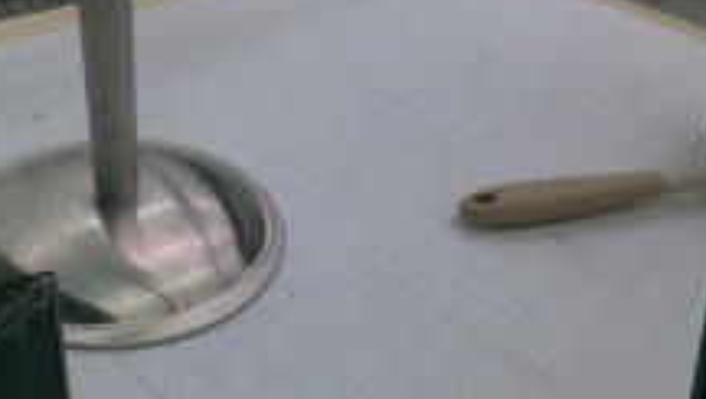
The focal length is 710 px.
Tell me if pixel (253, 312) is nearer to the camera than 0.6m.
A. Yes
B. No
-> A
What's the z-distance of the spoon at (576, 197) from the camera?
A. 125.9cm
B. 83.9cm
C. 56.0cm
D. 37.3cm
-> D
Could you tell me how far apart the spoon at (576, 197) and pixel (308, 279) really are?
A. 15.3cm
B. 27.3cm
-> A
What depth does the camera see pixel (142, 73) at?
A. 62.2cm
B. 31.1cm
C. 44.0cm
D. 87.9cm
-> C
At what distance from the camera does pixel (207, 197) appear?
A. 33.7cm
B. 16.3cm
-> A
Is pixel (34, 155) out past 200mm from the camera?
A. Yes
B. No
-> A
